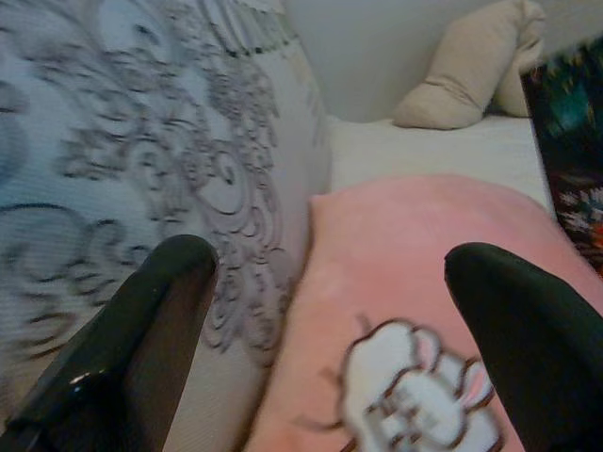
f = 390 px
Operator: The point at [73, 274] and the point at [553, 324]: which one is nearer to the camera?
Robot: the point at [553, 324]
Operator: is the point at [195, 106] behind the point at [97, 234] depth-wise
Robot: yes
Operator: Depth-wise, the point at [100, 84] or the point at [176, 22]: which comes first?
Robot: the point at [100, 84]
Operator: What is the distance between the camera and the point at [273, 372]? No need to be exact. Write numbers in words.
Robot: two hundred thirteen millimetres
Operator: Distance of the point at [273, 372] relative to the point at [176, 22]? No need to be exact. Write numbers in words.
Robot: two hundred eleven millimetres
